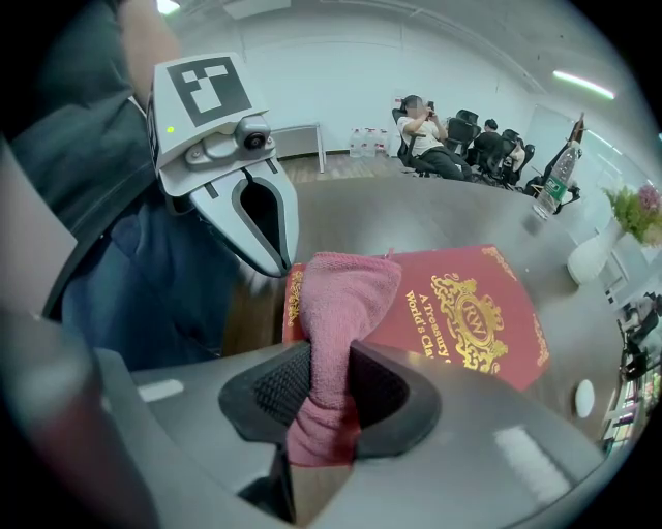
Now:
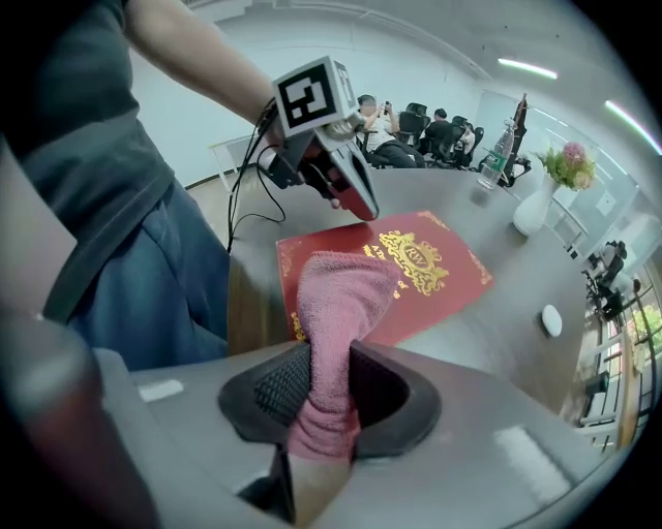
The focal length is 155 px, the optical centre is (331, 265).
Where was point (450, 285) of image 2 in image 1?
[505, 369]
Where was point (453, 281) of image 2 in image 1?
[510, 363]
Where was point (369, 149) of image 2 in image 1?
[415, 153]
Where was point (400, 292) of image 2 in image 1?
hidden
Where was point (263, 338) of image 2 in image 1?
hidden
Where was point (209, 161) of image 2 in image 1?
hidden
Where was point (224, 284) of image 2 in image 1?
[225, 298]
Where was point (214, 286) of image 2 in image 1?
[212, 300]
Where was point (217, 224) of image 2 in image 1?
hidden
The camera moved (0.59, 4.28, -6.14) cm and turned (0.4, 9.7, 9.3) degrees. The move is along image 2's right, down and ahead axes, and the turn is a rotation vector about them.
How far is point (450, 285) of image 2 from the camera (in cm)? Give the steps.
Same point in image 1: (505, 369)
Lens distortion: too large to triangulate
Depth ≈ 16.2 cm
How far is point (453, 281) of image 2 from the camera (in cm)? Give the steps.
Same point in image 1: (510, 363)
Lens distortion: too large to triangulate
Depth ≈ 16.5 cm
